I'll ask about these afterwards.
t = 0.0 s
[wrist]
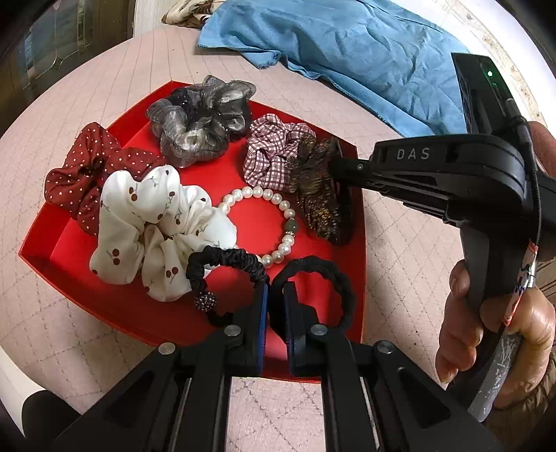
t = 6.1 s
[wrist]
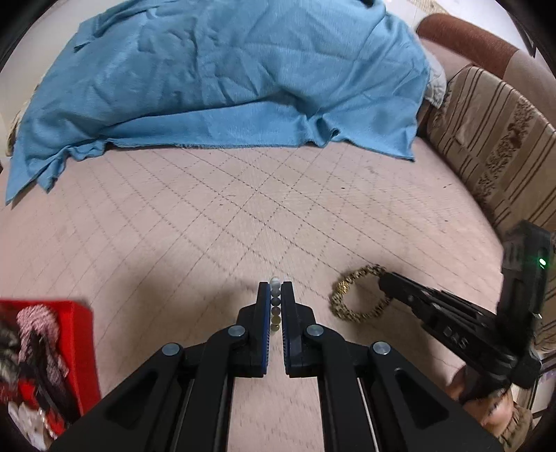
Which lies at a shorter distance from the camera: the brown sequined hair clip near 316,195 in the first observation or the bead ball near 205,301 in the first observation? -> bead ball
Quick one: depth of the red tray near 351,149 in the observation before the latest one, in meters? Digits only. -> 0.222
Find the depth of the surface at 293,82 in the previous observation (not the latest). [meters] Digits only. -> 0.338
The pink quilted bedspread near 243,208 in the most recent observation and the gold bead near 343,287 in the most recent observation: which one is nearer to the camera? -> gold bead
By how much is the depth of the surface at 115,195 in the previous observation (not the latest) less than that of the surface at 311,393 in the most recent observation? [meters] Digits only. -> 0.061
